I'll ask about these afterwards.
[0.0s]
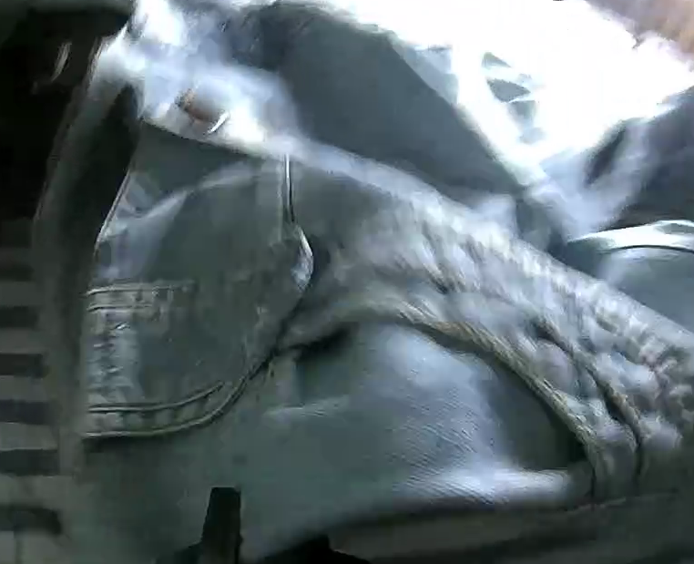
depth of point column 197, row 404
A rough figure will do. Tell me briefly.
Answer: Maybe 121 mm.
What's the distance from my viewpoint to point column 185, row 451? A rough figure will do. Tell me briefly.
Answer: Roughly 119 mm from the viewpoint.
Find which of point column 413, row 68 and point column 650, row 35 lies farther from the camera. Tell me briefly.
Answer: Point column 650, row 35 lies farther out.
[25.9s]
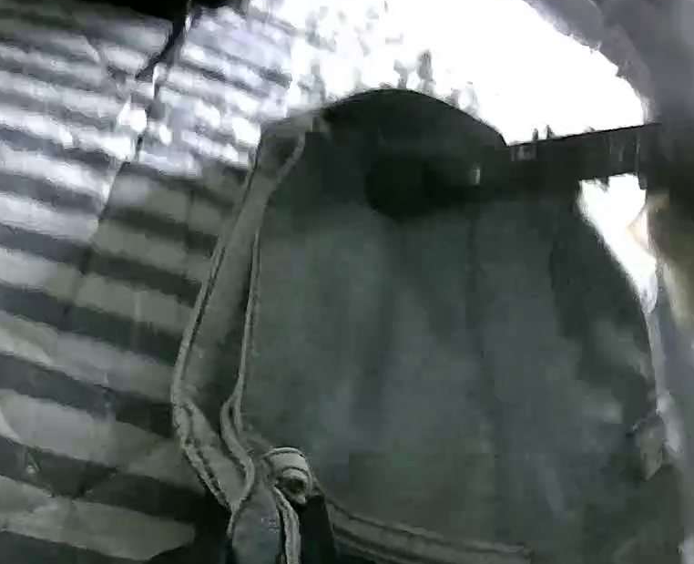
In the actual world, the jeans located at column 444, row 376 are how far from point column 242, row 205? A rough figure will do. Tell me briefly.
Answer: About 86 mm apart.
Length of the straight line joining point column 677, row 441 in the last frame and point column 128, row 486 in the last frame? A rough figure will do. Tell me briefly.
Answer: Looks like 228 mm.
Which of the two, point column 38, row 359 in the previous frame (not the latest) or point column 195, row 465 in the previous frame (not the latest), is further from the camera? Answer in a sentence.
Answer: Point column 38, row 359 in the previous frame (not the latest) is deeper.
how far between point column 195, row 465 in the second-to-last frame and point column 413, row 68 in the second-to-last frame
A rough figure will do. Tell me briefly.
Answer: Roughly 222 mm.
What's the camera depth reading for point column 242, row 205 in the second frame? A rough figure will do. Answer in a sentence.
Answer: Point column 242, row 205 in the second frame sits about 180 mm away.
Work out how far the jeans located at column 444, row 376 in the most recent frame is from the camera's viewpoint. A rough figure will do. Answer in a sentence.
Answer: The jeans located at column 444, row 376 in the most recent frame sits about 183 mm away.
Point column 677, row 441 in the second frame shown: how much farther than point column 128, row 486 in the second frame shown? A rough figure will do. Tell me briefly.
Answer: Estimated 100 mm.
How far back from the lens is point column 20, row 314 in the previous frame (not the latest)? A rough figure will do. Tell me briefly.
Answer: Close to 179 mm.
